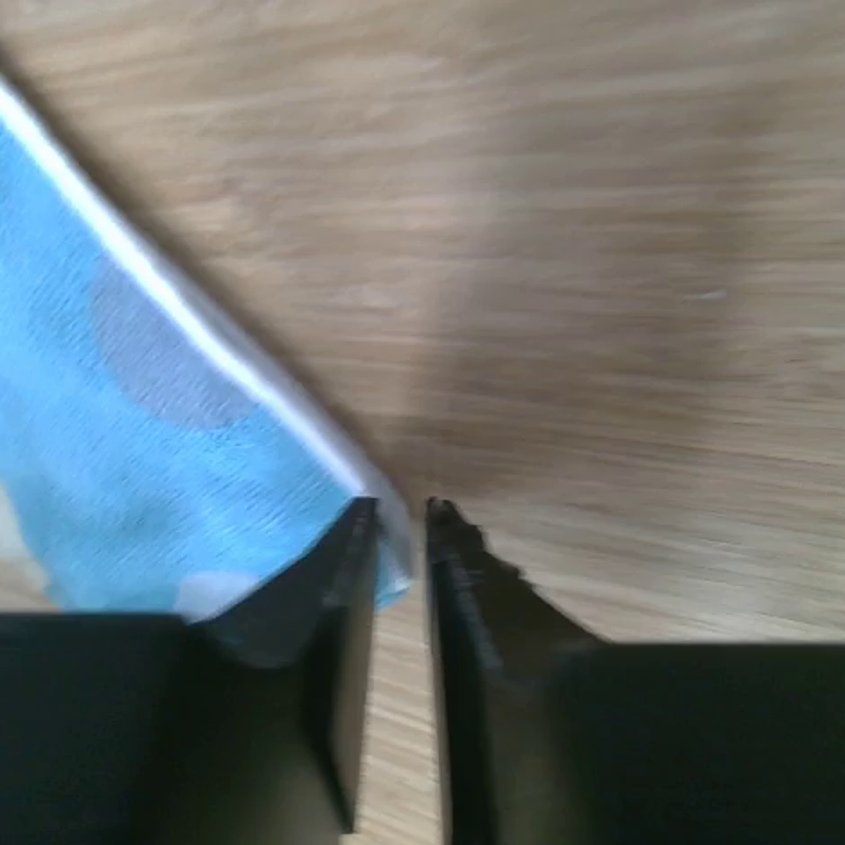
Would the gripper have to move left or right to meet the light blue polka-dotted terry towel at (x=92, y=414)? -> Left
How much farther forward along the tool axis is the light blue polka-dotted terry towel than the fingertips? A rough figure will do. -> Roughly 39 mm
